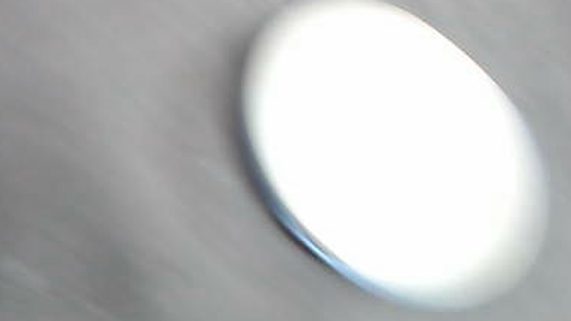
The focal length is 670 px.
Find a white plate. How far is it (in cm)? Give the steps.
Location: (396, 147)
Edge pixels: (253, 40), (526, 268)
Size in the image = √((526 − 253)² + (268 − 40)²) = 356 px
Real size ≈ 24.3 cm
Depth = focal length × real size / size in the image = 670 × 24.3 / 356 = 45.7 cm
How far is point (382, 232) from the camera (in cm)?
43.3
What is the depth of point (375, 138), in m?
0.456
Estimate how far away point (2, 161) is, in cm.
36.9
